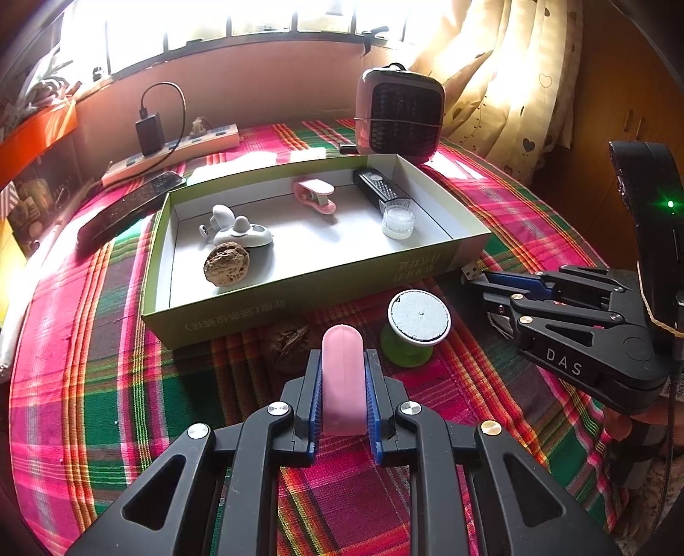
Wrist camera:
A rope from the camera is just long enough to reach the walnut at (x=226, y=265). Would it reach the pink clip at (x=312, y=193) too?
no
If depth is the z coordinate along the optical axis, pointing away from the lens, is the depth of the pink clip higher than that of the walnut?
yes
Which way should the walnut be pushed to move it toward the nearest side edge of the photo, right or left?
left
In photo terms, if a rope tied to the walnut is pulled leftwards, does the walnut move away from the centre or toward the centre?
away from the centre
